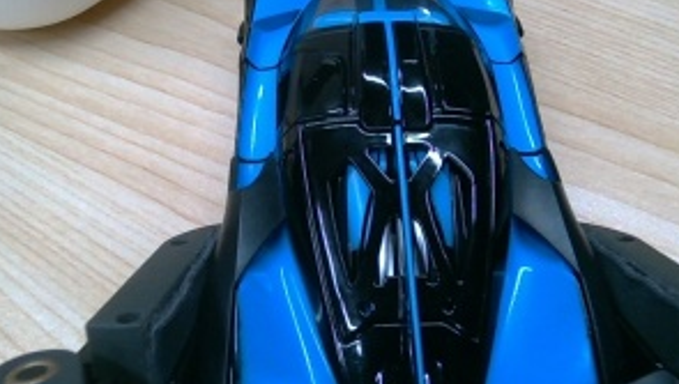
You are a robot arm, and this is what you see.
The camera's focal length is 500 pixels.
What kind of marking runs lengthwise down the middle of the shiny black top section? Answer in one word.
Stripe
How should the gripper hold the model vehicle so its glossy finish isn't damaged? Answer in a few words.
Gently, by its sides
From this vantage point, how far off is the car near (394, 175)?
7.8 centimetres
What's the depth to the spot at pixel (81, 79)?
14.6 centimetres
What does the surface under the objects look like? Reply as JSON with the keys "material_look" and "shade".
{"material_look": "wood", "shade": "light"}
